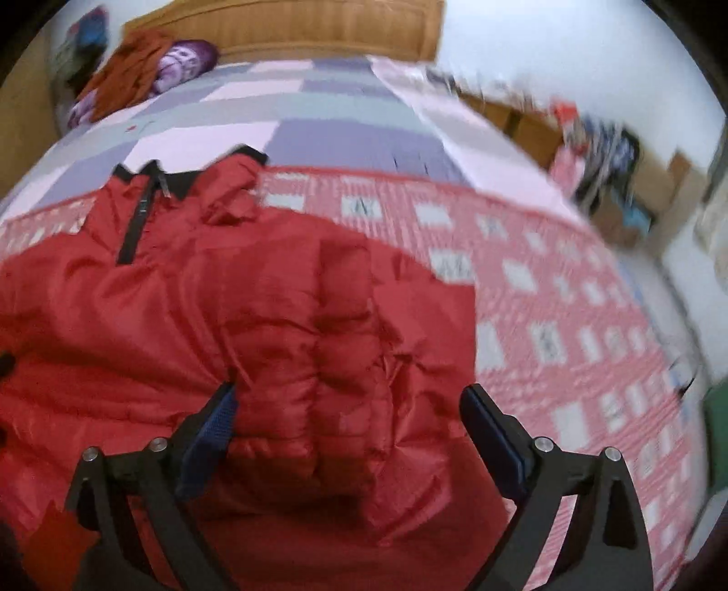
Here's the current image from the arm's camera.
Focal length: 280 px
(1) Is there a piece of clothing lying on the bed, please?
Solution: Yes, there is.
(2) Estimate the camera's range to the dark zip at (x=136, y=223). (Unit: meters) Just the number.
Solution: 0.161
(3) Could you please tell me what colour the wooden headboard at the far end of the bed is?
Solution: Light golden brown
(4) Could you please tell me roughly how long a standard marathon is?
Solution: A standard marathon is about 42.2 kilometres long.
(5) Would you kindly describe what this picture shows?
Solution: A red padded jacket lies on a bed with patterned covers, with the two dark gripper fingers in front of it and a blurry pile of items off to the right side.
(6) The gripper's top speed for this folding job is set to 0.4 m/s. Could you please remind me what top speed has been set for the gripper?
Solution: 0.4 m/s
